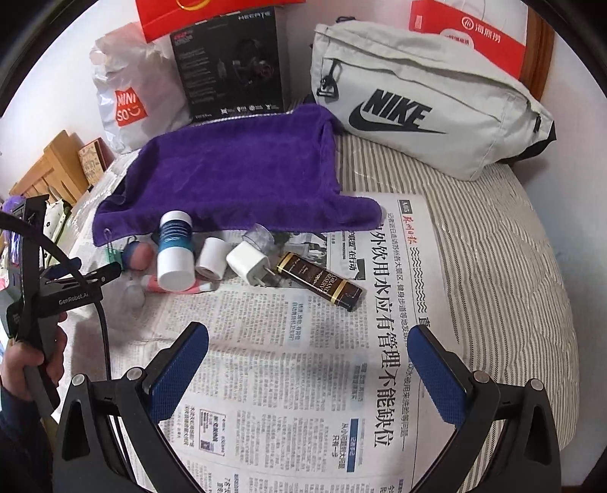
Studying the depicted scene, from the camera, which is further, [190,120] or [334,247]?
[190,120]

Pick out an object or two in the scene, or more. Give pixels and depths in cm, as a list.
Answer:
- newspaper (303,379): 16.2 cm
- grey waist bag (421,109): 23.8 cm
- dark gold-trimmed packet (321,281): 20.2 cm
- black box (231,64): 30.6 cm

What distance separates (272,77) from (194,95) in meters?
0.174

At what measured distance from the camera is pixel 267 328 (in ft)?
0.618

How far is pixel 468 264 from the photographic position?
212 mm

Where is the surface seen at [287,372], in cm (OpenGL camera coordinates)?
(-1.6, -8.8, -16.5)

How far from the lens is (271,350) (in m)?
0.176

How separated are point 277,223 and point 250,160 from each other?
0.140 metres

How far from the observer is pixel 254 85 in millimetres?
351

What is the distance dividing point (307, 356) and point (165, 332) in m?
0.136

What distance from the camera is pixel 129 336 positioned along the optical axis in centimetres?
17.8

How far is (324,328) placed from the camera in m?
0.187

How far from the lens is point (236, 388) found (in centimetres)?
15.9

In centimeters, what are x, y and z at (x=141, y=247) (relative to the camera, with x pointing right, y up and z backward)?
(-19.5, 1.2, -22.2)

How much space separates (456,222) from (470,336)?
0.461 feet

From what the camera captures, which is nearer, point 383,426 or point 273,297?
point 383,426

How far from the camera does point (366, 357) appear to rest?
168mm

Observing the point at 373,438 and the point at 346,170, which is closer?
the point at 373,438
